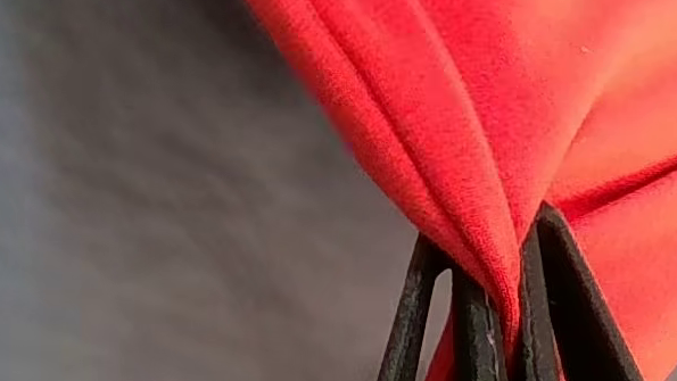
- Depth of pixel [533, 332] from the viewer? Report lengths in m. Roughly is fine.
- 0.09 m
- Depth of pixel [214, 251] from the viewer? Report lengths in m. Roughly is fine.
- 0.16 m
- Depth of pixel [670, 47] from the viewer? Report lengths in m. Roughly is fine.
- 0.16 m
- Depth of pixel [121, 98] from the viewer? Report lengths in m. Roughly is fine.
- 0.15 m
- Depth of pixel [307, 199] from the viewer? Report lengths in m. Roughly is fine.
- 0.18 m
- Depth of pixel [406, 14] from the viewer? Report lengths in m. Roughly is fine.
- 0.12 m
